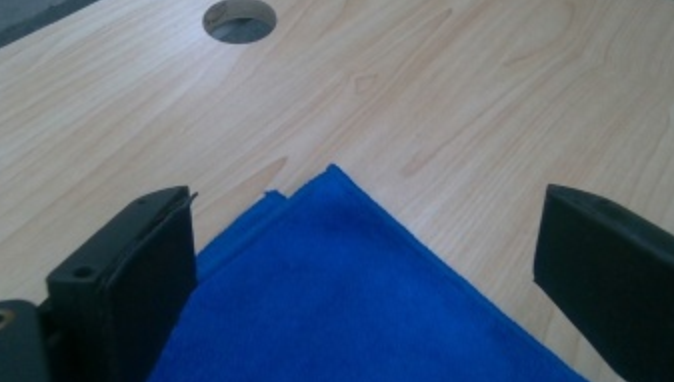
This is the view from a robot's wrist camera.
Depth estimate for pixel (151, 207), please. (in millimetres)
approx. 82 millimetres
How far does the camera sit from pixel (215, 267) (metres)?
approx. 0.193 metres
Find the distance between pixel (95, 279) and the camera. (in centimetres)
approx. 5.9 centimetres
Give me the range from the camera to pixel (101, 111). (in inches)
approx. 9.4 inches
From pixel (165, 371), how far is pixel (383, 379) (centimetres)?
approx. 8.6 centimetres
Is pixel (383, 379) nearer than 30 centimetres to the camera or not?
yes
